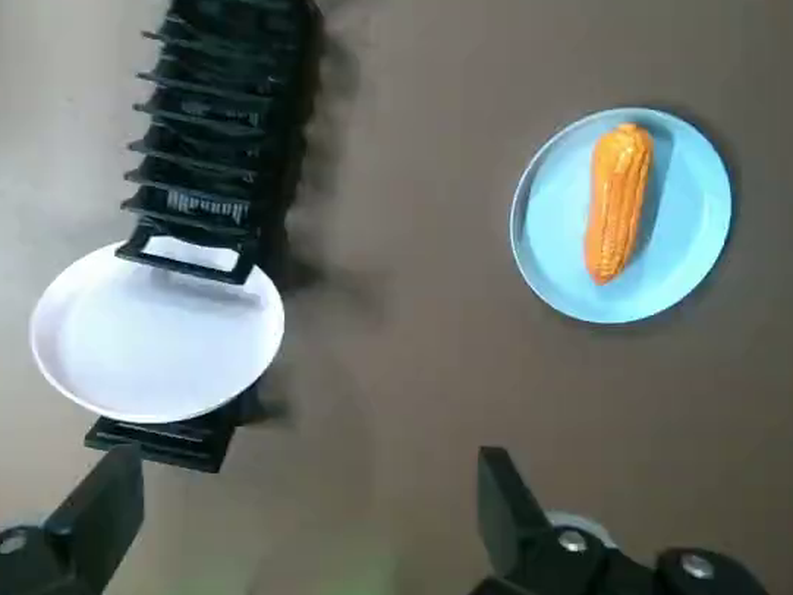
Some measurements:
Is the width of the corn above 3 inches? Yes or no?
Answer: no
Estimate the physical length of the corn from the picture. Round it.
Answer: 5 inches
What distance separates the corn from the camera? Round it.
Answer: 18 inches
